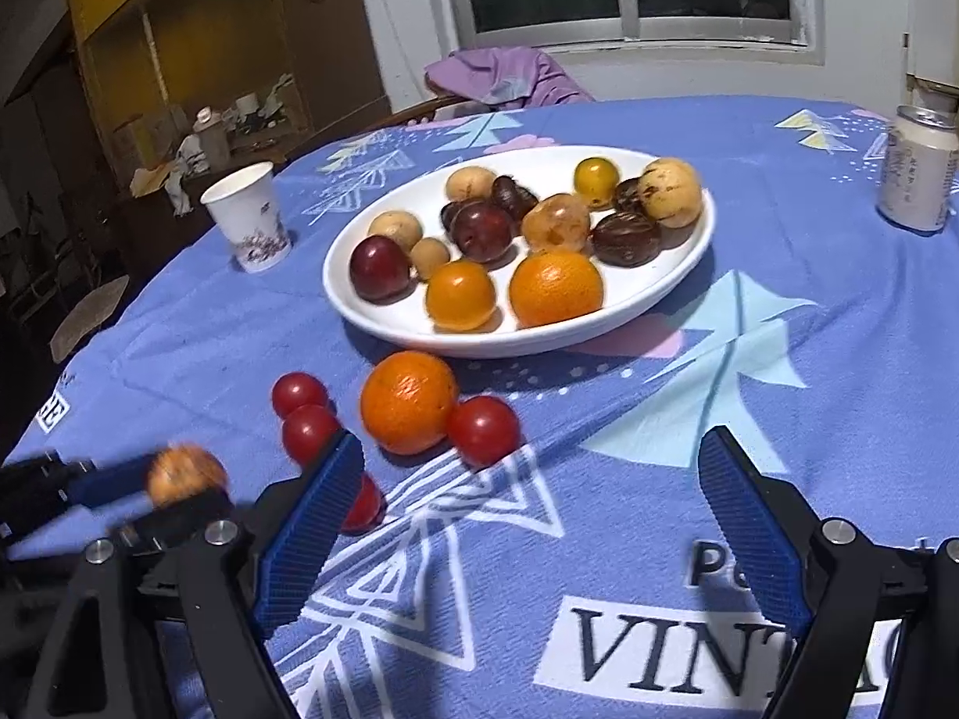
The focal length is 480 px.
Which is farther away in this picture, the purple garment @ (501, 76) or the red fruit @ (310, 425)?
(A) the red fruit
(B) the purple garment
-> B
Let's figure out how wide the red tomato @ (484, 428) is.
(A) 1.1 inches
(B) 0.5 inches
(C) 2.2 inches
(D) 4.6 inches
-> A
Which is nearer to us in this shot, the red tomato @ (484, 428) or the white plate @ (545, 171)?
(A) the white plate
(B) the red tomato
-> B
